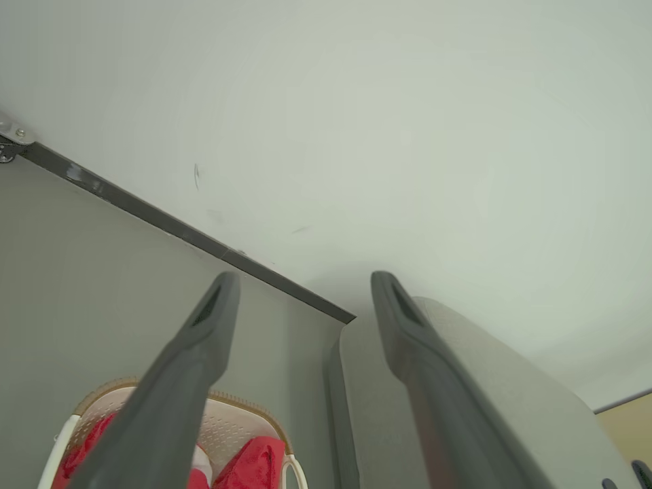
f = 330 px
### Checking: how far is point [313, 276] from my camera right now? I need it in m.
0.937

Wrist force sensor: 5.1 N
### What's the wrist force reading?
The wrist force sensor reads 5.1 N.

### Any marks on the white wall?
Yes, there are a few faint dark scuffs on it.

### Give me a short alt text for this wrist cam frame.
Gripper fingers above a floor, wall and basket

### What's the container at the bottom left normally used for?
Holding laundry or household items

